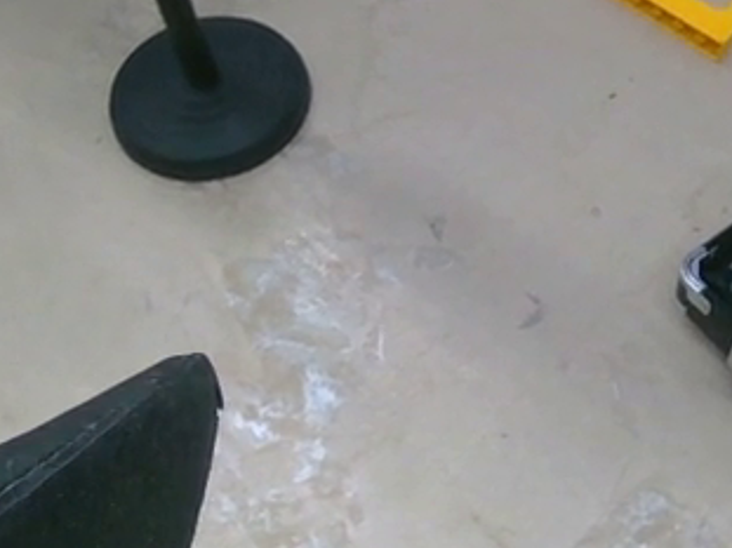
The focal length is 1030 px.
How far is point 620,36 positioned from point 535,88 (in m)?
0.064

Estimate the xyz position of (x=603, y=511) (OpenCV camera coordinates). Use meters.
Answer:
(0.106, 0.105, 0.443)

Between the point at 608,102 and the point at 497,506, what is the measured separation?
0.239m

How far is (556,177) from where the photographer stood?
537 mm

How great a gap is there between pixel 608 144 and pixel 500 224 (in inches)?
3.10

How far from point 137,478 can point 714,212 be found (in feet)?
1.460

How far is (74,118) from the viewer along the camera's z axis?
59.7 cm

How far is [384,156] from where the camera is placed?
55.7 centimetres

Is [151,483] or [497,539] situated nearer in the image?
[151,483]

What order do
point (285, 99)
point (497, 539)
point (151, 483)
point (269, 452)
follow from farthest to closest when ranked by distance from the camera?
point (285, 99) → point (269, 452) → point (497, 539) → point (151, 483)

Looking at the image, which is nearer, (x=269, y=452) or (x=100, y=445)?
(x=100, y=445)

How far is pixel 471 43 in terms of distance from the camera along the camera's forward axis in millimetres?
592

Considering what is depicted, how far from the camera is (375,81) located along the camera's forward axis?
0.586m

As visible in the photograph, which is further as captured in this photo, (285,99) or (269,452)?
(285,99)

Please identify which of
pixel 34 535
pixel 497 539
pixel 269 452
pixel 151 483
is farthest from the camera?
pixel 269 452

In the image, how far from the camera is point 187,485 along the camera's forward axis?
0.142 metres

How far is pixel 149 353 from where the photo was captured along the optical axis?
1.685 feet

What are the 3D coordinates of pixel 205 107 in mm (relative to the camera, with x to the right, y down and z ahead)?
(-83, -90, 567)

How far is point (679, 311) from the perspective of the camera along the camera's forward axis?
487 millimetres

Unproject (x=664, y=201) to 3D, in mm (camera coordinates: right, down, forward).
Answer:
(158, -38, 520)

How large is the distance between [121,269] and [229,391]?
94 mm

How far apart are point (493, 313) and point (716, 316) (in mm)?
109

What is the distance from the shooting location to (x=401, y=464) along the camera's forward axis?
0.467 metres
